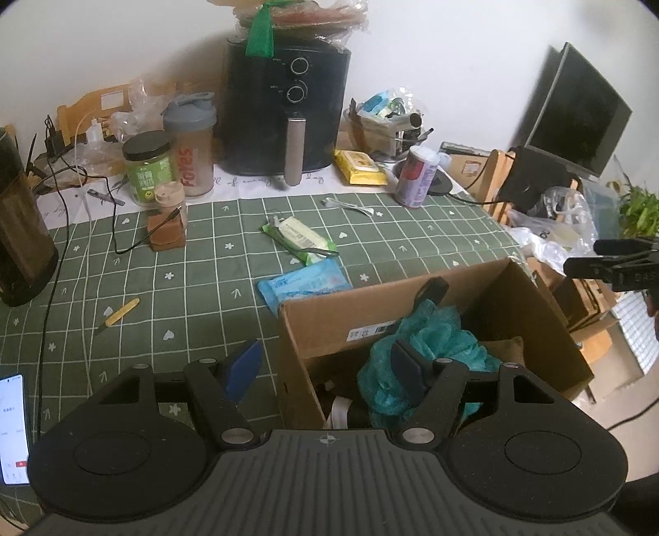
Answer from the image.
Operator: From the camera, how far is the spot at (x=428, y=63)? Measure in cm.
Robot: I'd say 80.9 cm.
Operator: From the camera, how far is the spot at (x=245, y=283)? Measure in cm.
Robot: Its depth is about 42.8 cm.
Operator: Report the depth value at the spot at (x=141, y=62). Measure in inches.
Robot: Roughly 23.0 in from the viewpoint.
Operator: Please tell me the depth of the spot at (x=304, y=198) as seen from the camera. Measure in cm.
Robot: It's 58.9 cm away.
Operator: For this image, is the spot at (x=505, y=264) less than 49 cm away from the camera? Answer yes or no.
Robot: yes
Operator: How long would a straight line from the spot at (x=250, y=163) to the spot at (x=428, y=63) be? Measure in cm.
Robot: Roughly 72.8 cm in a straight line.
